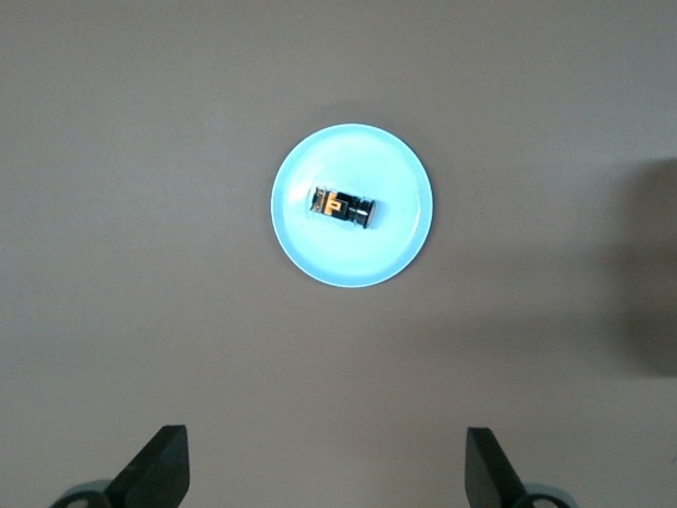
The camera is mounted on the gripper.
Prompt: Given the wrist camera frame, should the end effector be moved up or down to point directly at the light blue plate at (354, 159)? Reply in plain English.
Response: Up, in its own frame.

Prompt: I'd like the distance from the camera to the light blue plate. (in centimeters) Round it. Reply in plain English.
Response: Around 55 centimeters.

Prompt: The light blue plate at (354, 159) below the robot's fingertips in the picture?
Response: No.

